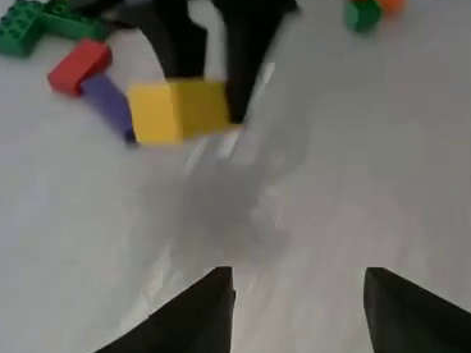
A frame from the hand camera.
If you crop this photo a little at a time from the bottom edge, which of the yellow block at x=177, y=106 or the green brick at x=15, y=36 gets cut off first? the yellow block
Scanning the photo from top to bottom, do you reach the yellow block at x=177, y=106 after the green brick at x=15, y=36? yes
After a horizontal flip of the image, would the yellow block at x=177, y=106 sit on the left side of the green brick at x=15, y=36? yes
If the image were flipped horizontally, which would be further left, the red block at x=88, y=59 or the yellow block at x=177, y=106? the yellow block
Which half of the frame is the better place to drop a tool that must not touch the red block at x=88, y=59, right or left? right
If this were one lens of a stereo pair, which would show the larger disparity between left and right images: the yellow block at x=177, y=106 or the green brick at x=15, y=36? the yellow block
